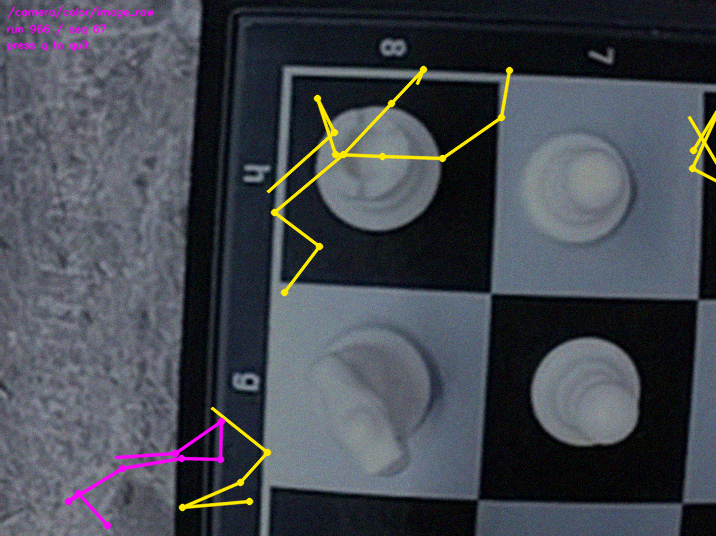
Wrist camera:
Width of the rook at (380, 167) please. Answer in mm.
18 mm
